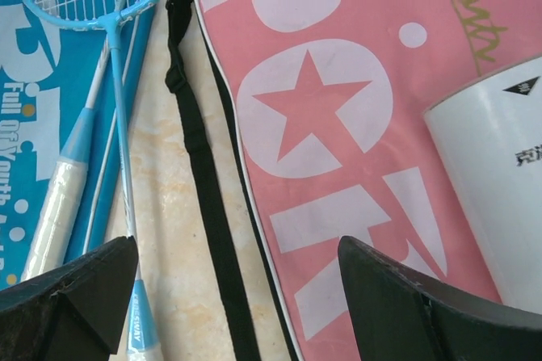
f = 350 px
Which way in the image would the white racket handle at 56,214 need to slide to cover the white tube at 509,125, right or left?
Right.
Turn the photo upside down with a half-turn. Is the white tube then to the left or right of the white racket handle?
Left.
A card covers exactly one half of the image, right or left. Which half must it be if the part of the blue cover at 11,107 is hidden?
Left.
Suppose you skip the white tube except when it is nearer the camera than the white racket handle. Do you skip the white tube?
No.
